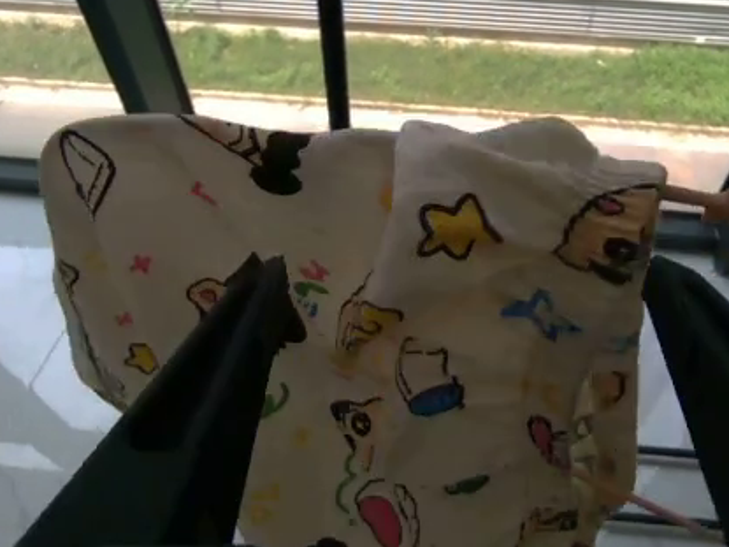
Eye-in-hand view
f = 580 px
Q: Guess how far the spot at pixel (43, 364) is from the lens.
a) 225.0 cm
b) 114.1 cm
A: b
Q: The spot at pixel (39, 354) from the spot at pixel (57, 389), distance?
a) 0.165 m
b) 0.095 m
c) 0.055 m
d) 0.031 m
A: b
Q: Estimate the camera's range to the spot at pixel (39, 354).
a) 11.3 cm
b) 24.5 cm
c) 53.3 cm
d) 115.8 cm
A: d
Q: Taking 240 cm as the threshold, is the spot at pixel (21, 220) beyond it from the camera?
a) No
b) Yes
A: a
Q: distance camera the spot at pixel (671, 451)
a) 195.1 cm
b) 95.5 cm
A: b
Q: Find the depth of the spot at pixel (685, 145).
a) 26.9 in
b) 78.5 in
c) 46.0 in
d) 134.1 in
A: c
